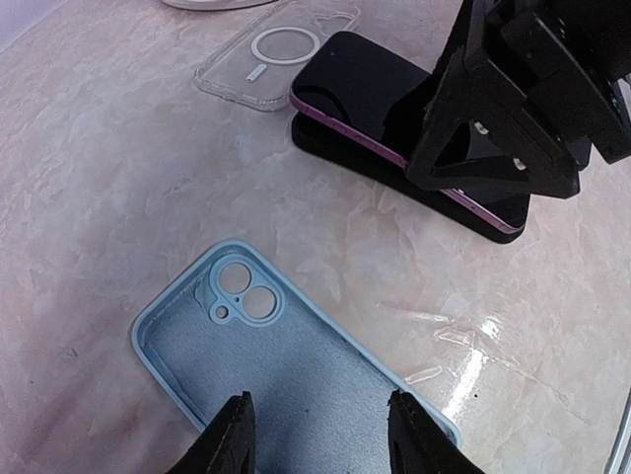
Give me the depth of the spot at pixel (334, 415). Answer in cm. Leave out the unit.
14.1
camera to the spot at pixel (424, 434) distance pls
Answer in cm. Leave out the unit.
6.9
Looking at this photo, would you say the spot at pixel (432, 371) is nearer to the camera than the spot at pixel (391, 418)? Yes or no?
No.
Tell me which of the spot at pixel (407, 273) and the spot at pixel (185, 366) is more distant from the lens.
spot at pixel (407, 273)
